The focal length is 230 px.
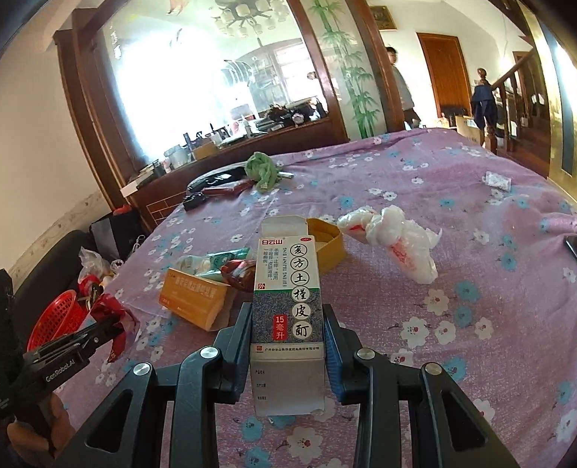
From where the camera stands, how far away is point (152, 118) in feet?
3.472

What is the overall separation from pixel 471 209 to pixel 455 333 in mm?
194

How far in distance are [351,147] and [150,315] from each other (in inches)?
24.19

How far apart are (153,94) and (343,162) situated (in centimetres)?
119.6

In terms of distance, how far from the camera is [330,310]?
0.106 meters

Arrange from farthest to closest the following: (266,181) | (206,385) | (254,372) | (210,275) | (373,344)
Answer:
(266,181) > (210,275) > (373,344) > (254,372) > (206,385)

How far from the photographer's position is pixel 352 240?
0.260 m

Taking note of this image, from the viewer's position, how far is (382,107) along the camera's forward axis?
0.853 m

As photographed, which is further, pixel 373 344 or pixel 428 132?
pixel 428 132

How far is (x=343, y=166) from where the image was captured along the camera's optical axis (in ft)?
1.656

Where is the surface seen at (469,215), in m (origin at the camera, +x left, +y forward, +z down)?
(-0.231, 0.226, -0.029)

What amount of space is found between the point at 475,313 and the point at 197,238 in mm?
426

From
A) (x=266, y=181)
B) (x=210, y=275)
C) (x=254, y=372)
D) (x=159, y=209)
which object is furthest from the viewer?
(x=159, y=209)

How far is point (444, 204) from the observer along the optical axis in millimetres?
263

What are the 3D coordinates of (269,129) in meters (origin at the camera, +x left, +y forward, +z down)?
(0.076, 0.860, -0.426)

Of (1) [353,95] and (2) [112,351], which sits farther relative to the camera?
(1) [353,95]

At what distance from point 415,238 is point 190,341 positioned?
0.234 m

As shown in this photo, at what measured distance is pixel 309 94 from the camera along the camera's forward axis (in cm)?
89.1

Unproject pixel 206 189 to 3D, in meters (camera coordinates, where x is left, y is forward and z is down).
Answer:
(0.227, 0.605, -0.128)

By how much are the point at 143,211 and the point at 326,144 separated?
111.1 centimetres

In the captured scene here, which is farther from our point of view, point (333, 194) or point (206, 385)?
point (333, 194)

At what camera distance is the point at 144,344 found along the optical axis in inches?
8.07

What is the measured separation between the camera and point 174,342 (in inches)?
7.88
